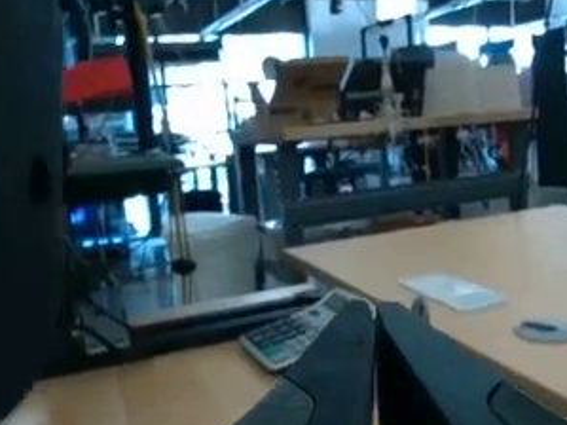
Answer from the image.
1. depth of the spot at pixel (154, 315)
0.857 m
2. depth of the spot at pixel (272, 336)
0.735 m
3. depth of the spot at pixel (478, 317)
0.775 m
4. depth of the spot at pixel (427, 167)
3.084 m
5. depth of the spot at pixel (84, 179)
1.103 m
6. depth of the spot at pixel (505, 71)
2.608 m
